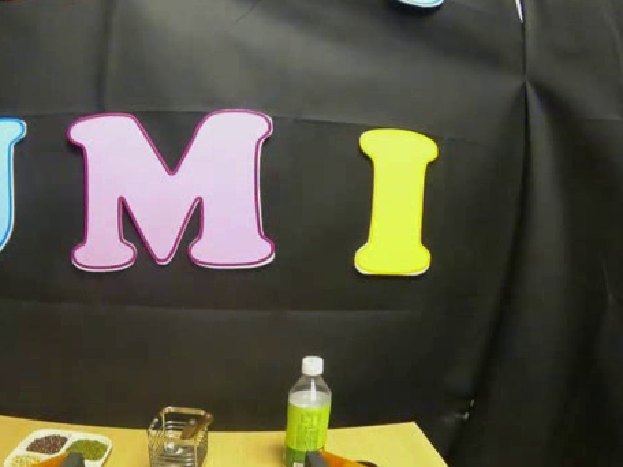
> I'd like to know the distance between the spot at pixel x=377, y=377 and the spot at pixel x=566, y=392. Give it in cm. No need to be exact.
45 cm
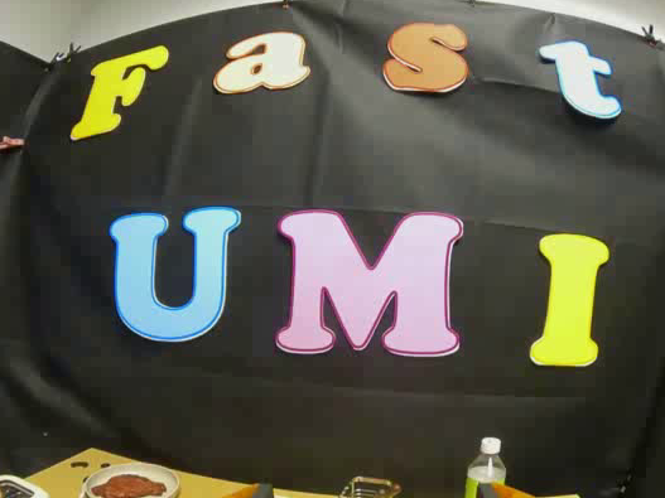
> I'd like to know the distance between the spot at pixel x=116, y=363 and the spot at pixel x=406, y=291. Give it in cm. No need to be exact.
71 cm
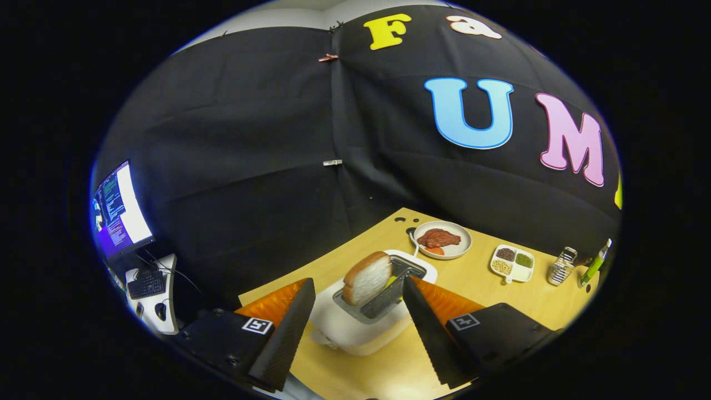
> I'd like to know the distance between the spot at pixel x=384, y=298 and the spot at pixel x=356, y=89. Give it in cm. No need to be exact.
98 cm
